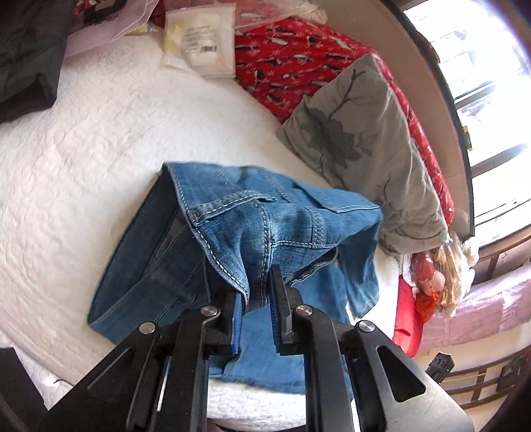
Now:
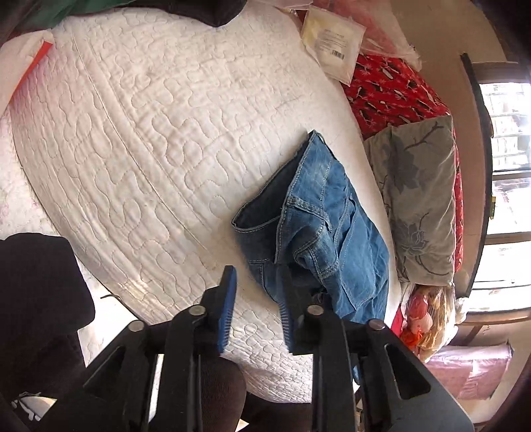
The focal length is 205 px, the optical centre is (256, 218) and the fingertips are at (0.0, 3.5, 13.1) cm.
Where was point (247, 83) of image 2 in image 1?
[75, 157]
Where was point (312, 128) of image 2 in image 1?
[166, 160]
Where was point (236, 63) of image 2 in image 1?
[64, 141]
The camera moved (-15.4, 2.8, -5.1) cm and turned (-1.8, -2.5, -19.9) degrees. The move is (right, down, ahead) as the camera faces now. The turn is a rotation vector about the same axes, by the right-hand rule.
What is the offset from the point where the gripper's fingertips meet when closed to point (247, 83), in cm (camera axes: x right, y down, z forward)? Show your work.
Match in image 1: (75, 157)
Lens distortion: too large to triangulate
Depth ≈ 21.5 cm
Right of the camera ≈ -1.2 cm
Down from the camera ≈ -16.9 cm
Offset = (right, down, depth) − fingertips = (-1.2, -16.9, 21.5) − (0.0, 3.5, 13.1) = (-1.2, -20.4, 8.4) cm
If I closed now, would that point be between the fingertips? no
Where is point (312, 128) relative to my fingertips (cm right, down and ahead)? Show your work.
Match in image 1: (166, 160)
Lens distortion: too large to triangulate
Depth ≈ 29.4 cm
Right of the camera ≈ 8.9 cm
Down from the camera ≈ -14.4 cm
Offset = (right, down, depth) − fingertips = (8.9, -14.4, 29.4) − (0.0, 3.5, 13.1) = (8.9, -17.9, 16.3) cm
If I closed now, would that point be between the fingertips? no
